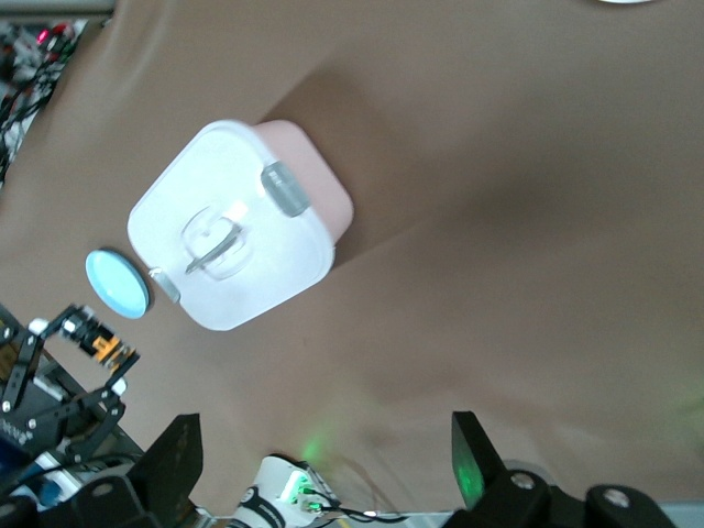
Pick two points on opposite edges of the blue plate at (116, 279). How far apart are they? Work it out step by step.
Actual size ≈ 18.5 cm
Edge pixels: (89, 255), (145, 311)
Size in pixels = √((145 − 89)² + (311 − 255)²) = 79 px
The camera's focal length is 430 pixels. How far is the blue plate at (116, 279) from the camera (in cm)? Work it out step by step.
Depth = focal length × actual size / size in pixels = 430 × 18.5 / 79 = 100.7 cm
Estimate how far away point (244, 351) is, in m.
0.97
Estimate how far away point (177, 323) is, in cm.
102.3
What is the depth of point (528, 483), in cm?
10.1
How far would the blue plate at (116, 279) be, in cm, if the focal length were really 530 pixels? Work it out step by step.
Depth = focal length × actual size / size in pixels = 530 × 18.5 / 79 = 124.1 cm
